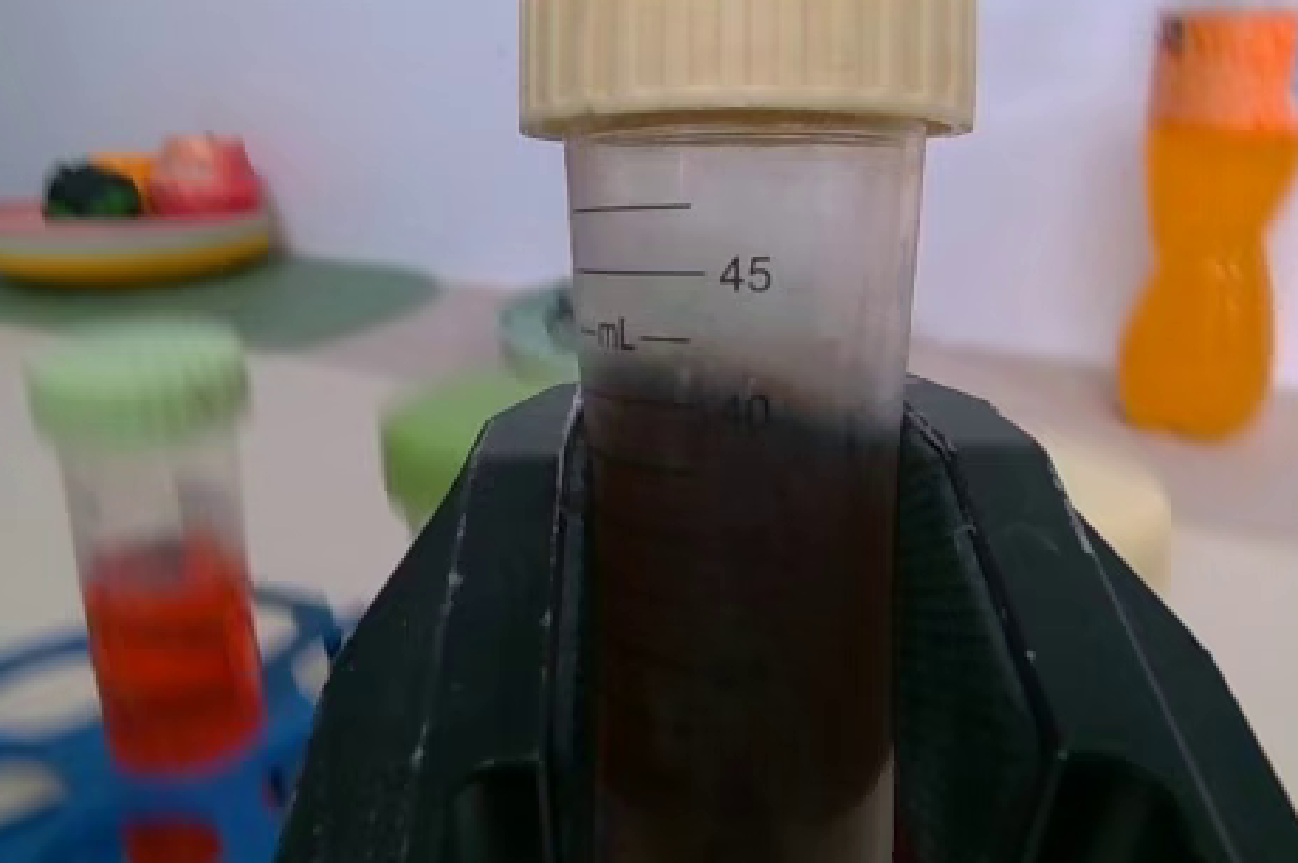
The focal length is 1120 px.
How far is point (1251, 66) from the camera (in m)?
0.429
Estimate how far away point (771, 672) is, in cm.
8.0
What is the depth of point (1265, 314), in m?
0.462
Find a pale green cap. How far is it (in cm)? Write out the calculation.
Pixel: (131, 384)
Endpoints: (29, 383), (246, 383)
Apparent size = 246 - 29 = 217 px
True size: about 3.3 cm
Depth = focal length * true size / apparent size = 1120 * 3.3 / 217 = 17.0 cm
